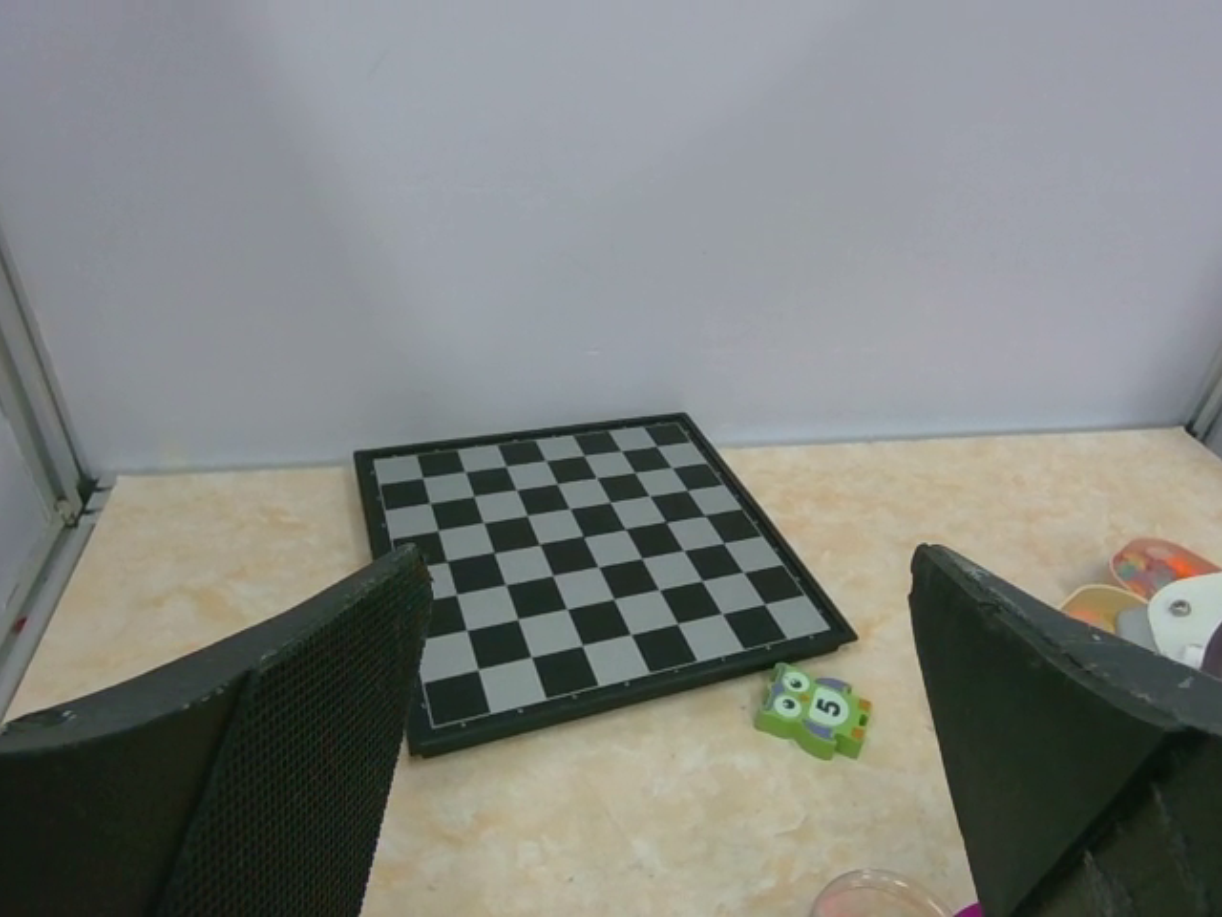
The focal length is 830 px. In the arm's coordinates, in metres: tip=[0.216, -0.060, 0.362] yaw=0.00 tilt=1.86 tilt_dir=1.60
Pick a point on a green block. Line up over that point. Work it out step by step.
Green block: pixel (814, 705)
Going straight down, the gripper lands: below the image
Offset right in the image ≈ 0.130 m
Offset up in the image ≈ 0.254 m
Image right, in the arm's axes = (cos(yaw), sin(yaw)) = (cos(0.00), sin(0.00)) = (1.000, 0.000)
Image up, in the arm's axes = (-sin(yaw), cos(yaw)) = (0.000, 1.000)
Move = offset right × image right + offset up × image up = 0.130 × (1.000, 0.000) + 0.254 × (0.000, 1.000) = (0.130, 0.254) m
Target = tip + move = (0.216, -0.060) + (0.130, 0.254) = (0.346, 0.194) m
Distance to move = √(0.130² + 0.254²) = 0.285 m
Lined up already (within 0.02 m)? 0.285 ≥ 0.02, so no
